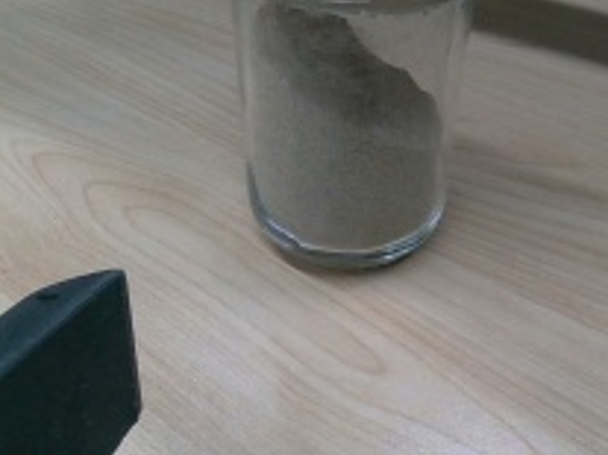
Could you check which is nearer to the camera, pixel (386, 427) or pixel (69, 118)?
Answer: Going with pixel (386, 427).
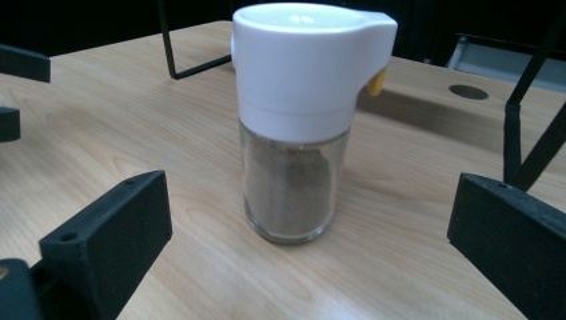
Could you check which is nearer to the camera, pixel (216, 48) or pixel (330, 274)?
Answer: Going with pixel (330, 274).
